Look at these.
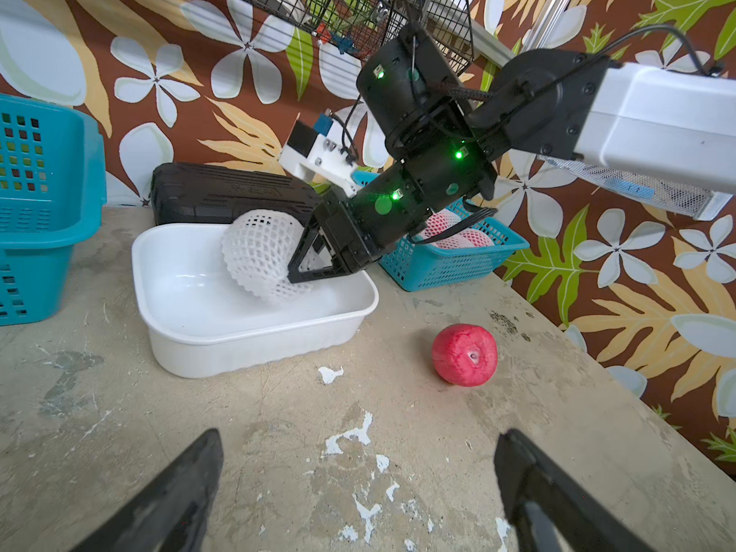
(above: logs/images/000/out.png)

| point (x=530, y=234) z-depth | 75.7 cm |
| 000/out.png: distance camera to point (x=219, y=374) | 29.3 cm |
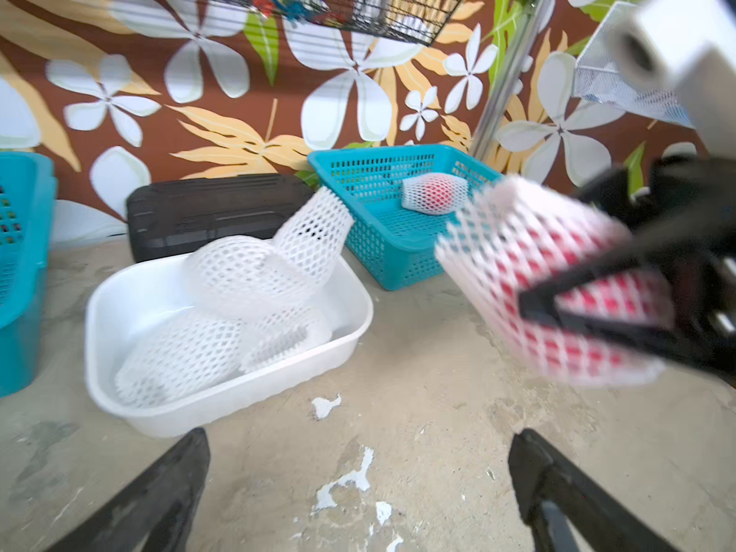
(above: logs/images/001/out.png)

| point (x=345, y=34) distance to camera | 45.9 cm |
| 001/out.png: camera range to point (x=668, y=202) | 14.9 cm |
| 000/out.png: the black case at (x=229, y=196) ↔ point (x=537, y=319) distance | 61.9 cm |
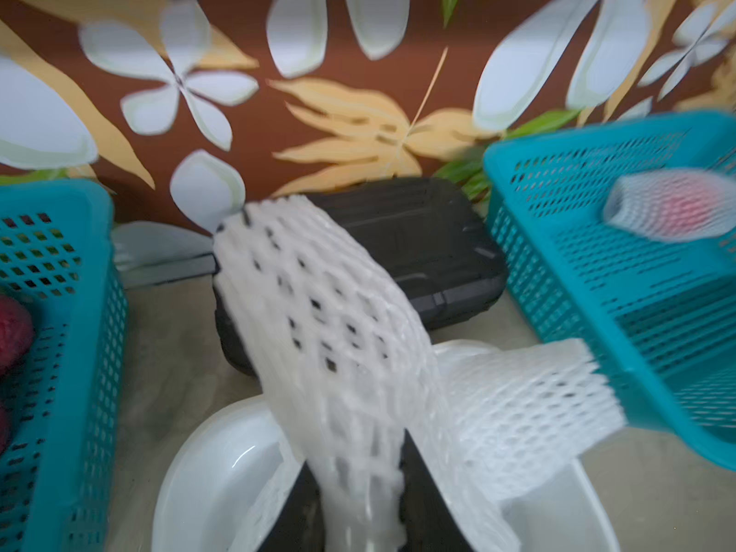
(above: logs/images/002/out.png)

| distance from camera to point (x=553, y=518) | 20.6 cm |
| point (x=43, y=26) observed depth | 16.9 cm |
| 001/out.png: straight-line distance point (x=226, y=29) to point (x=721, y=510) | 74.1 cm |
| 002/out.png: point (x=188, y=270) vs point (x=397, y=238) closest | Point (x=397, y=238) |
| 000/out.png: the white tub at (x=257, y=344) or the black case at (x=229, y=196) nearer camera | The white tub |
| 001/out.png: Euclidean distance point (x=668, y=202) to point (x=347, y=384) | 28.4 cm |
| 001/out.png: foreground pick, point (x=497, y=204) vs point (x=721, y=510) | Point (x=497, y=204) |
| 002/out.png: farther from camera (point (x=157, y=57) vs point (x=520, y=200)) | Point (x=520, y=200) |
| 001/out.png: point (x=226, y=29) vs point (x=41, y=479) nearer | Point (x=41, y=479) |
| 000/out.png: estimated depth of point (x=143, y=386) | 25.9 cm |
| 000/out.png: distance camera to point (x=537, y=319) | 65.2 cm |
